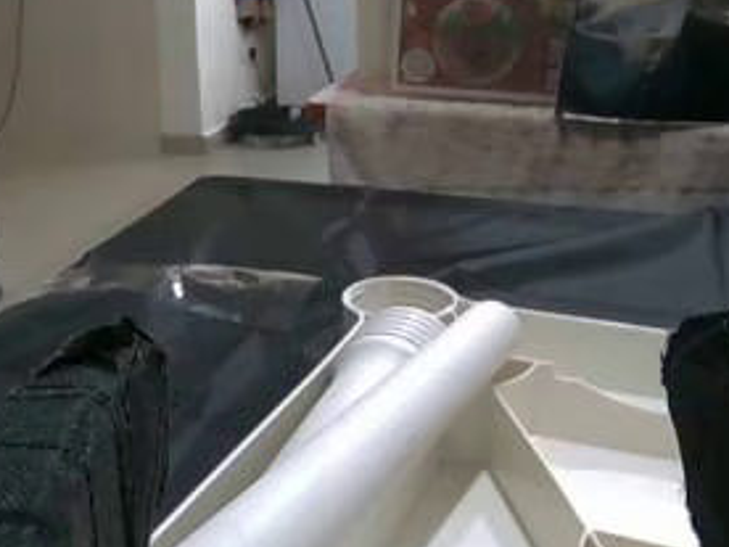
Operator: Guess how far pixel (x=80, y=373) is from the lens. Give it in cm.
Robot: That's 9cm.
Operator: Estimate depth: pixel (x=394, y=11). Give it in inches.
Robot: The camera is 42in from pixel (x=394, y=11).
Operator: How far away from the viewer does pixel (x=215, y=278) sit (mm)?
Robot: 598mm.
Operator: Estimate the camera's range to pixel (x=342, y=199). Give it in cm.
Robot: It's about 75cm away.
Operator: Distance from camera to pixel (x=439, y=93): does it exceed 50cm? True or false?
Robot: True.
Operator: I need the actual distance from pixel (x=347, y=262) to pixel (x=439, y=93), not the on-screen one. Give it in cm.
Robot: About 49cm.
